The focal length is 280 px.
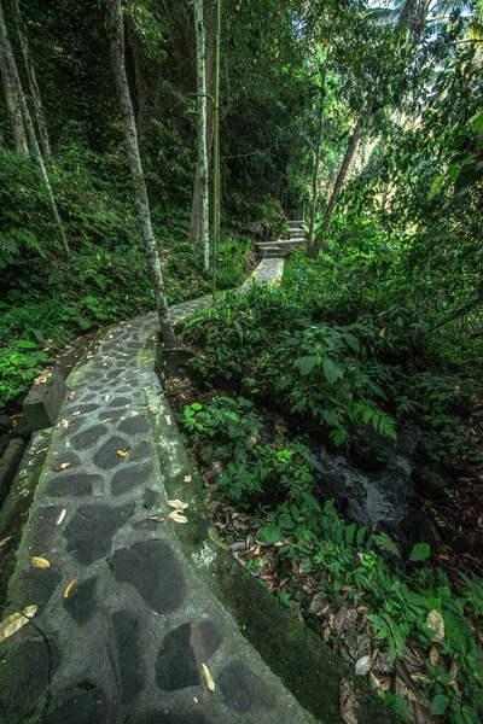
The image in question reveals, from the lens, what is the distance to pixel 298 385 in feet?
11.9

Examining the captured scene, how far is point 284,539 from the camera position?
224 cm

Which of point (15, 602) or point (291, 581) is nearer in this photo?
point (15, 602)

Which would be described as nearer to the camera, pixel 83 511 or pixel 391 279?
pixel 83 511

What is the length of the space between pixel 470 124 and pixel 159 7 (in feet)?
40.1

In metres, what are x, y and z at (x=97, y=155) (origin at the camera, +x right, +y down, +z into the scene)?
(-5.20, -7.46, 10.13)

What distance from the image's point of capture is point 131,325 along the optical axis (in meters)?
6.04

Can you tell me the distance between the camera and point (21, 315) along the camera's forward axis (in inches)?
189

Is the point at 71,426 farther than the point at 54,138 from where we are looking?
No

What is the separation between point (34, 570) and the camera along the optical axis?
1.79 meters

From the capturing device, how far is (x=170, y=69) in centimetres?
1081

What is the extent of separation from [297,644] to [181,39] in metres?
15.8

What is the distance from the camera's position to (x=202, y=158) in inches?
295

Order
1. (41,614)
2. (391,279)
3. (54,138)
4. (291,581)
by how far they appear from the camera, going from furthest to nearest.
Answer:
(54,138) > (391,279) > (291,581) > (41,614)

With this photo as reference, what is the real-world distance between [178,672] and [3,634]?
3.17 feet

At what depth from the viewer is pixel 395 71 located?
3027 mm

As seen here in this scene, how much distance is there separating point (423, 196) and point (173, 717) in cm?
517

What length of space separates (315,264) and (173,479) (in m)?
6.92

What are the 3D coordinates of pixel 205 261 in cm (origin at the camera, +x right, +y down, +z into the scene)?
(-109, -307, 858)

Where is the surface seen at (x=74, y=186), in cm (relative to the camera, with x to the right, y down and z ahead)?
(-479, -503, 805)

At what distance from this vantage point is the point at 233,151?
12.7 meters

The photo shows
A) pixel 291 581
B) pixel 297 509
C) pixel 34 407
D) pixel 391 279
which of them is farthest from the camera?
pixel 391 279

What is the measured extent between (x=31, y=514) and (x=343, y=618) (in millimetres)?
2317
